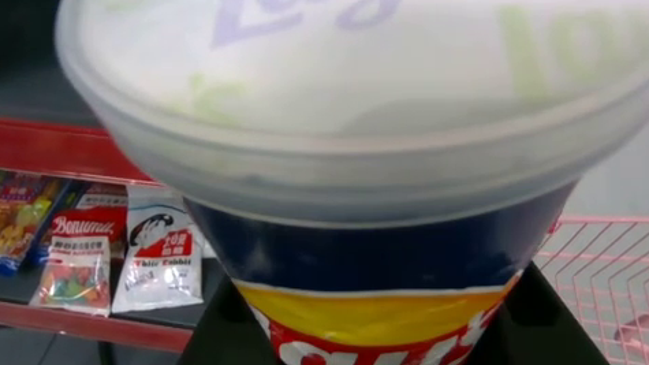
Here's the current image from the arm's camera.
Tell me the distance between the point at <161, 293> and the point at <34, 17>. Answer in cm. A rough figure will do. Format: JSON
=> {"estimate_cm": 41}
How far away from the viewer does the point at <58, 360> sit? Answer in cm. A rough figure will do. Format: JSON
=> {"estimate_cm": 104}
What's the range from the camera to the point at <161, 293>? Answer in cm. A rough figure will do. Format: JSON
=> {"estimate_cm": 67}
